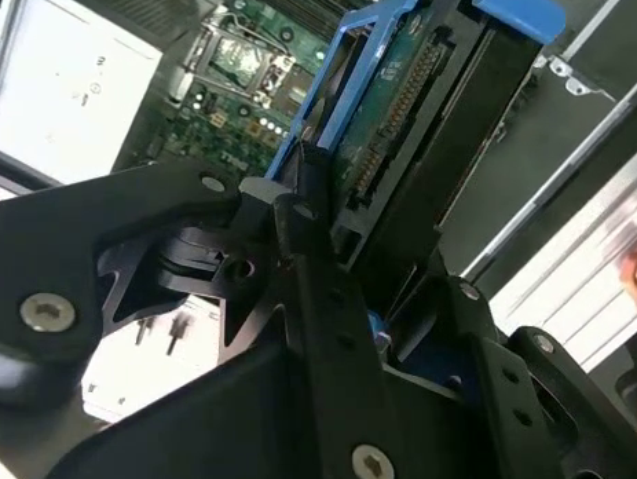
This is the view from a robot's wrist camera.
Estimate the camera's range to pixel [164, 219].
roughly 9.6 centimetres
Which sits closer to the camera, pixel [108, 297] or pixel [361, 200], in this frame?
pixel [108, 297]
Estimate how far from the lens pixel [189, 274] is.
roughly 11.3 centimetres
